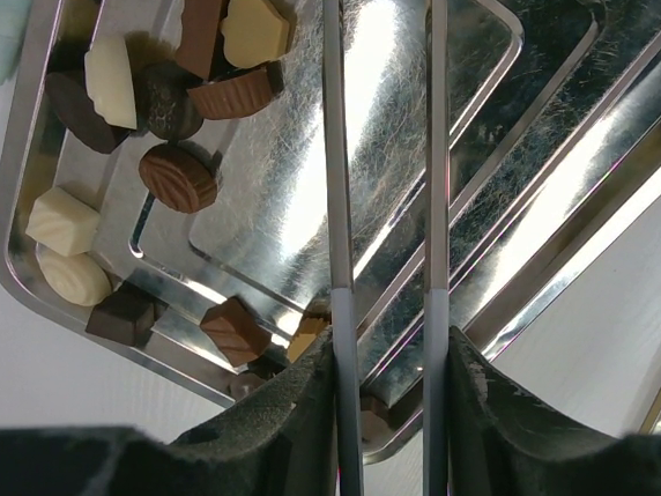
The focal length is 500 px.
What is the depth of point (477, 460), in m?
0.075
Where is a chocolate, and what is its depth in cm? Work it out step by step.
Location: (176, 176)
Edges: (162, 202), (194, 157)
Apparent span = sqrt((194 - 162)**2 + (202 - 157)**2) = 55 px
Actual span ~ 2.6 cm
Distance from the camera = focal length * actual span / apparent span = 500 * 2.6 / 55 = 23.6 cm
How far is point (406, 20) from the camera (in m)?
0.198
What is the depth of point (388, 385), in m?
0.296
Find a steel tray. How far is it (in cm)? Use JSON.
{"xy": [604, 83], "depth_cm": 20.2}
